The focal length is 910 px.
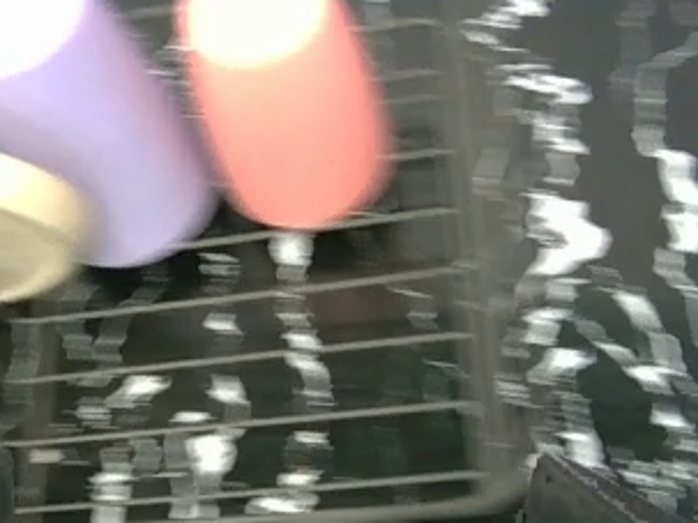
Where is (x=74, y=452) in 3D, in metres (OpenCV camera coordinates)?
(-0.127, 0.088, 0.402)

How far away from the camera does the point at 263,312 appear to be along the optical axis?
422 mm

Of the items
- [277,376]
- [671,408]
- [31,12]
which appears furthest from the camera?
[277,376]

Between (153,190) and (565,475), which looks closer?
(565,475)

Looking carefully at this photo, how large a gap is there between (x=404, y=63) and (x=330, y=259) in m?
0.12

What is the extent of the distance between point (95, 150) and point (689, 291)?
0.26 metres

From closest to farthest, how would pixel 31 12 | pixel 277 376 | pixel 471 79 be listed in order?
pixel 31 12 < pixel 277 376 < pixel 471 79

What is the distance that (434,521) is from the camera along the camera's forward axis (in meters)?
0.37

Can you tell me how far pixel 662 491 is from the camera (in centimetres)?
36.4

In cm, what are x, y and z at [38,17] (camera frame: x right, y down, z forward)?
(-10.9, -8.5, 31.5)

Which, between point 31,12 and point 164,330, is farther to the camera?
point 164,330

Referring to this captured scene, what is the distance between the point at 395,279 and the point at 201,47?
0.14 meters

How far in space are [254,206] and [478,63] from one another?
0.477ft

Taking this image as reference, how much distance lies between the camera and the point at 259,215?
1.348ft

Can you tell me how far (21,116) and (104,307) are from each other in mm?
137

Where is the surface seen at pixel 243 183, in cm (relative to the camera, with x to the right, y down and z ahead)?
(-4.6, -3.3, 38.9)

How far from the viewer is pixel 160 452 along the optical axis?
39.7cm

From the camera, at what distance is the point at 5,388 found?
0.42m

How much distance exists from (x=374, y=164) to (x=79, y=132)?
130 mm

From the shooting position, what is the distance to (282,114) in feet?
1.13

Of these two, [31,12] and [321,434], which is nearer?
[31,12]

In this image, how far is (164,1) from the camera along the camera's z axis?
0.52 meters

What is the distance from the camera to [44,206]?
319 millimetres
